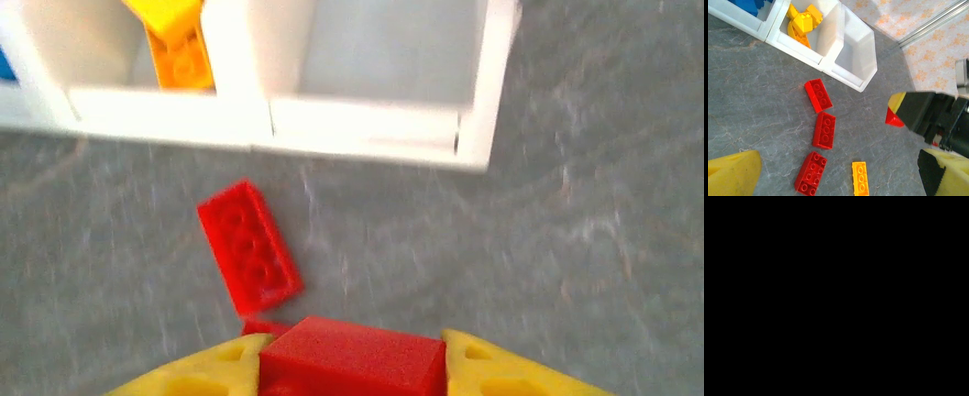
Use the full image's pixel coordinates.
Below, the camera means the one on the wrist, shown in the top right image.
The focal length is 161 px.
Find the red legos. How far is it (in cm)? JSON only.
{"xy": [824, 130], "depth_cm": 30.3}
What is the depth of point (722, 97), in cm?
22.7
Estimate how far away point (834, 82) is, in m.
0.39
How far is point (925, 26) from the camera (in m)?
0.73
